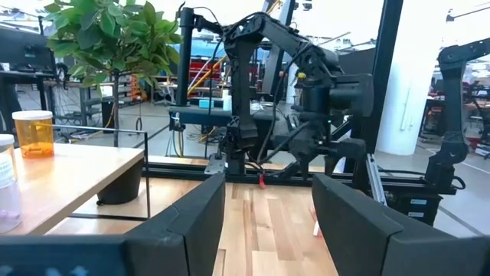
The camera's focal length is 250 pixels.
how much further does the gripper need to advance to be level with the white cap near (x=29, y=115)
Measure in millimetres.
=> 250 millimetres.
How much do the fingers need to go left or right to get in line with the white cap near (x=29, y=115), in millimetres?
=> Left by 328 millimetres.
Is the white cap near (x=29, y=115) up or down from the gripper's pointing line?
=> Down.
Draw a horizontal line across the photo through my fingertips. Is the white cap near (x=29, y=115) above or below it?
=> Above.
